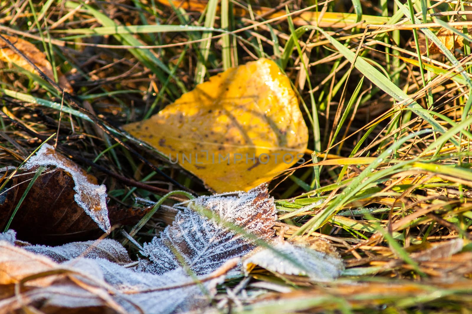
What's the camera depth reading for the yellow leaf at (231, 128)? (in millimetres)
137
